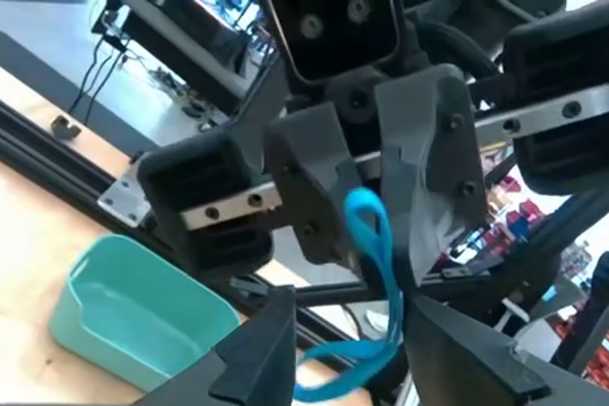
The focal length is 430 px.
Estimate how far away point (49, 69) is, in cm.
230.2
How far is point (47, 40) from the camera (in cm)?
253.5
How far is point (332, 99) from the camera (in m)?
0.166
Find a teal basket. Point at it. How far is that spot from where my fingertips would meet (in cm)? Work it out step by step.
Where the fingertips would meet: at (347, 319), depth: about 11.0 cm
Teal basket: at (139, 318), depth: about 41.9 cm
Forward = object depth - fingertip depth = 41.9 - 11.0 = 30.9 cm
Right of the fingertips: about -17.4 cm
Down from the fingertips: about 5.4 cm
Total distance = sqrt(forward^2 + right^2 + down^2) = sqrt(30.9^2 + (-17.4)^2 + 5.4^2) = 35.9 cm
